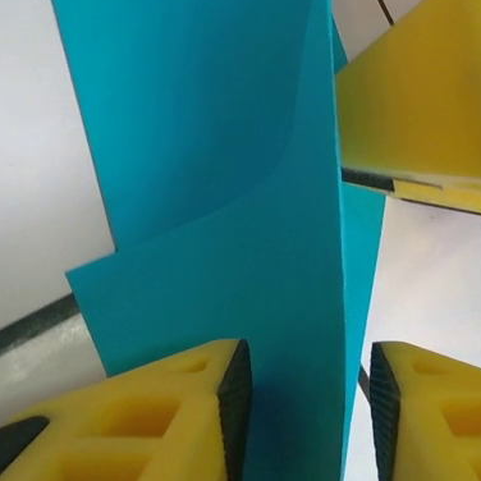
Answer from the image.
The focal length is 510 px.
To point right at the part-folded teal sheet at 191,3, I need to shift 3 cm left and 5 cm up.
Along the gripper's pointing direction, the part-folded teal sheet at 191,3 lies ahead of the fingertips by 7 cm.
